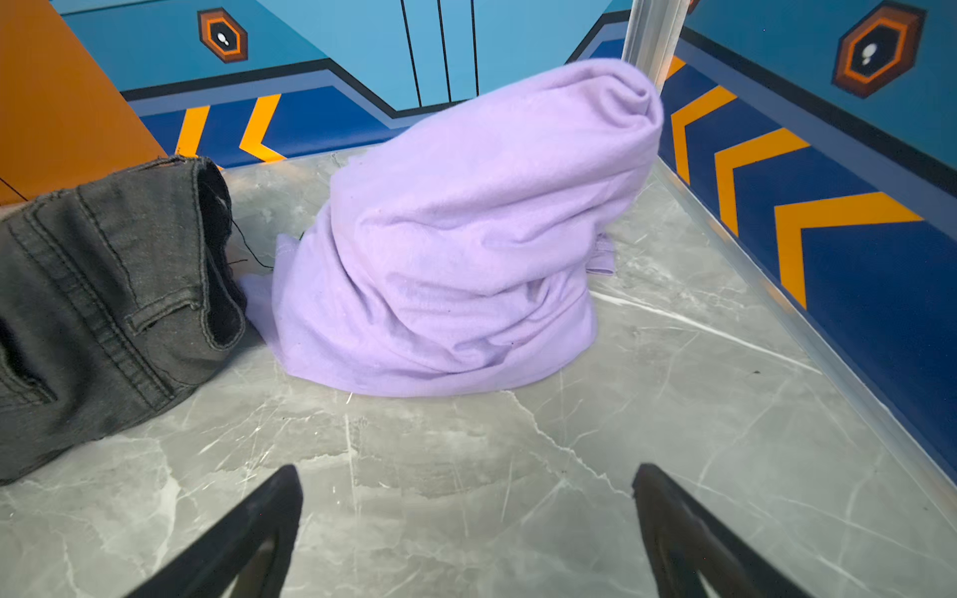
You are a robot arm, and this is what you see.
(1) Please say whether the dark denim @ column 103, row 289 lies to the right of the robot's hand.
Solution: No.
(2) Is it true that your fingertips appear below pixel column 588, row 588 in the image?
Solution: No.
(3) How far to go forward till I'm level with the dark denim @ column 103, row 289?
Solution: 11.1 centimetres.
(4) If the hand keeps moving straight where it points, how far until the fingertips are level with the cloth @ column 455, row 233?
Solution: 12.2 centimetres.
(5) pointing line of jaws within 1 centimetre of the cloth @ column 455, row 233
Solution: No.
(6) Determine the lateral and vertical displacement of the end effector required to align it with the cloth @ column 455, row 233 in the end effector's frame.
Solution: Left: 0.5 centimetres, up: 2.8 centimetres.
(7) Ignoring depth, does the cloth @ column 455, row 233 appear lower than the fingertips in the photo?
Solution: No.
